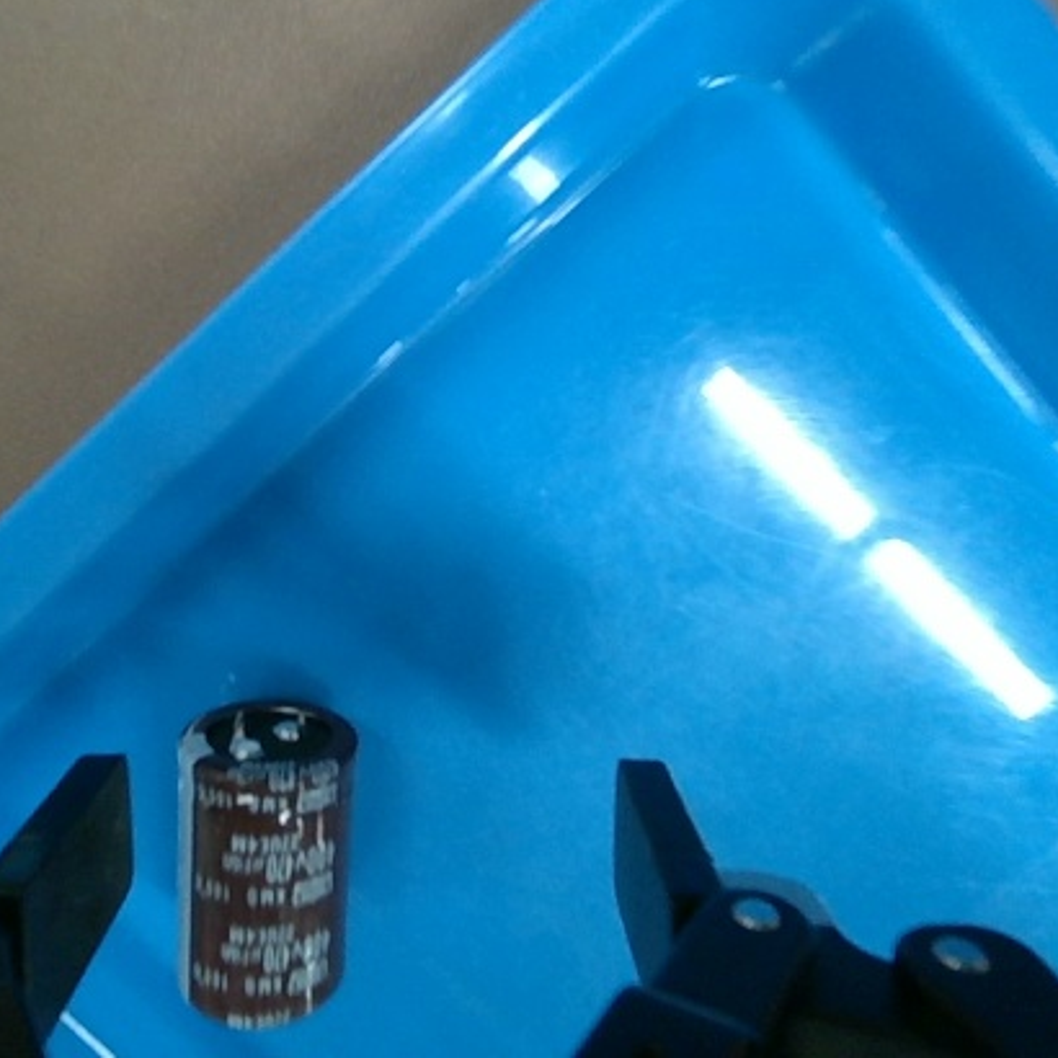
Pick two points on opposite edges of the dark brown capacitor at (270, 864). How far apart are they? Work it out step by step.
Real span ≈ 2.6 cm
Edges: (181, 864), (347, 864)
Span in pixels = 347 - 181 = 166 px
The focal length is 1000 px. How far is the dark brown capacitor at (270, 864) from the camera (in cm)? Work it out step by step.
Depth = focal length * real span / span in pixels = 1000 * 2.6 / 166 = 15.7 cm
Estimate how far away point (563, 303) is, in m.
0.17
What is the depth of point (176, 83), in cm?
16.6
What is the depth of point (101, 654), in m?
0.18
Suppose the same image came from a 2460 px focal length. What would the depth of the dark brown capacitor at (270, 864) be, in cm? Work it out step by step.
Depth = focal length * real span / span in pixels = 2460 * 2.6 / 166 = 38.5 cm
